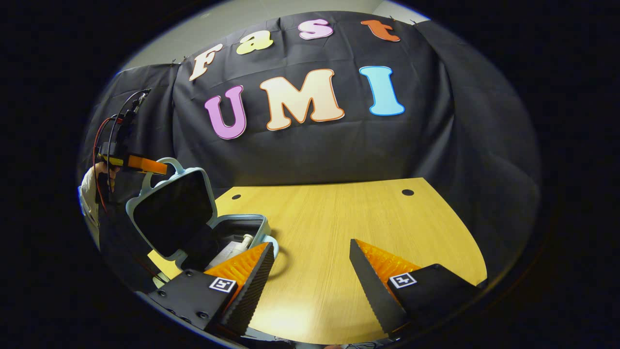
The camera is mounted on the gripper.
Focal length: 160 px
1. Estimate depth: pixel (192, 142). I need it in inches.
~30.8 in
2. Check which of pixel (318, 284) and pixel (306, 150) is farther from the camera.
pixel (306, 150)
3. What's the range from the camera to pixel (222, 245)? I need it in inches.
~17.0 in
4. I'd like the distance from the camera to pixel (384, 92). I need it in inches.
~22.7 in
